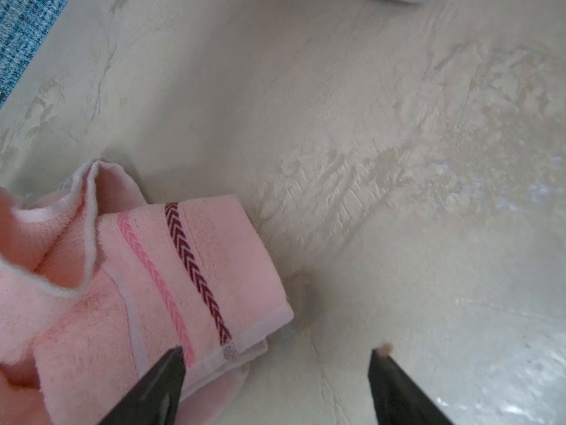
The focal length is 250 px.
If you swept your gaze across the photo from one side edge to the other, which edge, left or right, should you start from to reach the pink towel at pixel <82, 282> as early as possible?
left
Moving the pink towel at pixel <82, 282> away from the photo's centre by pulling: which side is the puller on, right or left?
left
